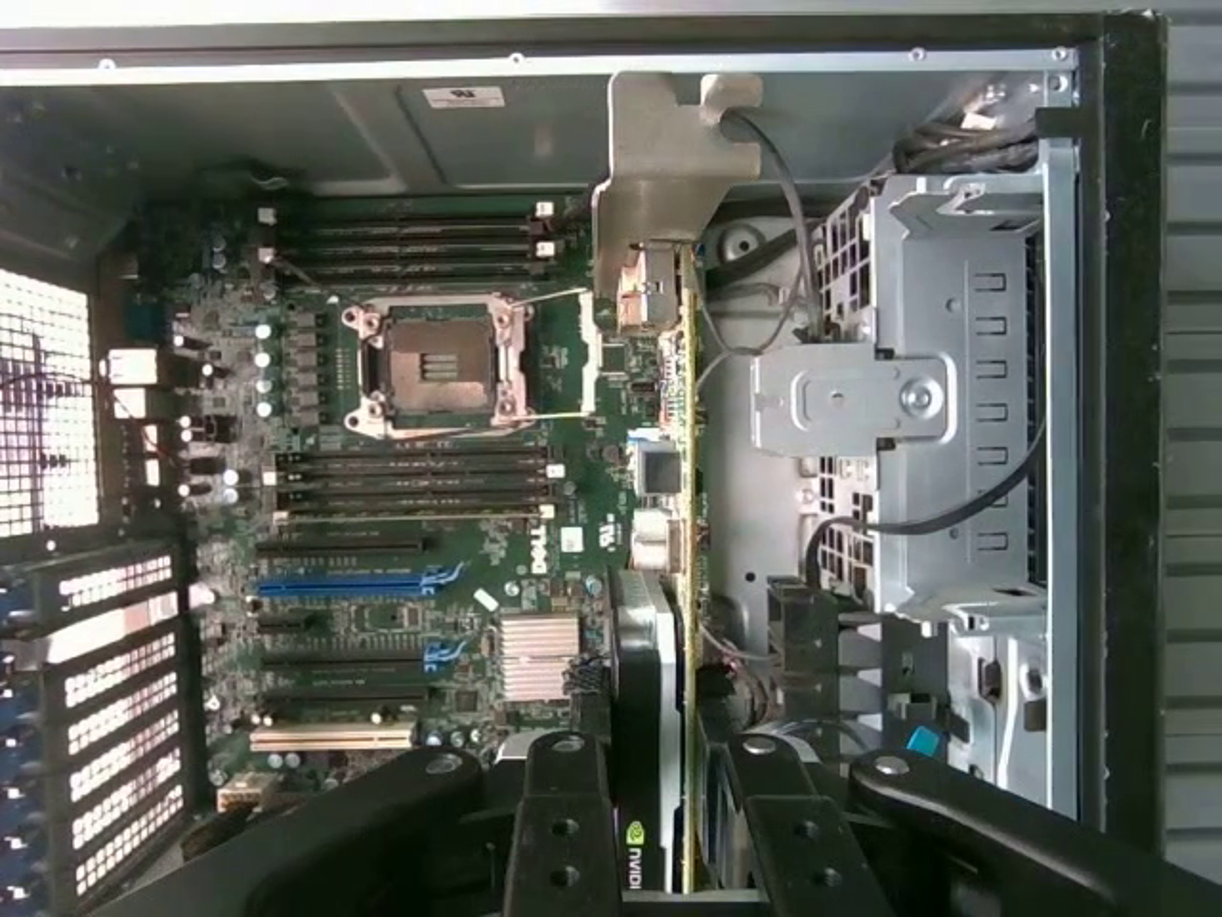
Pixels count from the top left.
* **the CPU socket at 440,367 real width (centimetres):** 8.6
